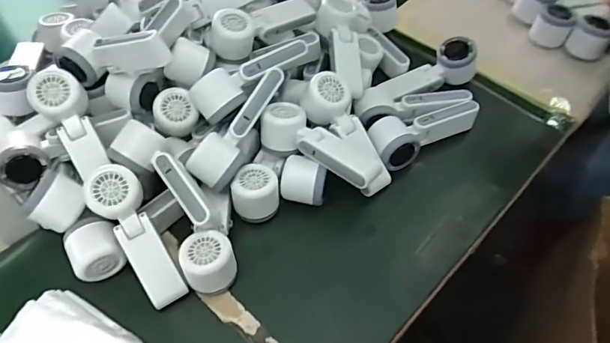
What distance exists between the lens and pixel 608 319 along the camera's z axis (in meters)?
1.000

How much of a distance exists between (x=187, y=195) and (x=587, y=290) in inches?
22.68

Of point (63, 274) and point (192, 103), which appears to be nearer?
point (63, 274)

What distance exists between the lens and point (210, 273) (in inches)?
19.37

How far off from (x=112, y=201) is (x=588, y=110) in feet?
2.165

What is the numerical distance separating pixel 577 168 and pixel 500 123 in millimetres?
241

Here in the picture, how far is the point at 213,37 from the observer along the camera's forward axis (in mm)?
621

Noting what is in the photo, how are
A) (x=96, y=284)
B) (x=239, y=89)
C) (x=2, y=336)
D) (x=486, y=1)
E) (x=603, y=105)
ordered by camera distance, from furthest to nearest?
(x=486, y=1)
(x=603, y=105)
(x=239, y=89)
(x=96, y=284)
(x=2, y=336)

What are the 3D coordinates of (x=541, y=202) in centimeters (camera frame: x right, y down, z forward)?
(54.6, 7.2, 106.1)

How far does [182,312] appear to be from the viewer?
516mm

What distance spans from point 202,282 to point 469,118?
1.374 ft

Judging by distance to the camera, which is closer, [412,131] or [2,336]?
[2,336]

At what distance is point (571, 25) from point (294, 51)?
43.9 centimetres

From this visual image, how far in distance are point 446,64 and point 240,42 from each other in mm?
307

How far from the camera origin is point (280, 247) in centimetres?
55.5

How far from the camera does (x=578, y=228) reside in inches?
36.34

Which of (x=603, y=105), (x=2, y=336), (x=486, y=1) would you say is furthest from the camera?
(x=486, y=1)

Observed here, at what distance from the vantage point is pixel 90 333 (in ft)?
1.496

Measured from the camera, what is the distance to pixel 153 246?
0.510 metres

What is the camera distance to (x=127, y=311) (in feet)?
1.684

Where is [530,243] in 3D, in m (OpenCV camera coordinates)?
(0.581, 0.184, 1.182)

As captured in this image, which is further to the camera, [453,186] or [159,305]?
[453,186]

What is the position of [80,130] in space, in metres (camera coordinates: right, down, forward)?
(-0.271, -0.049, 0.555)
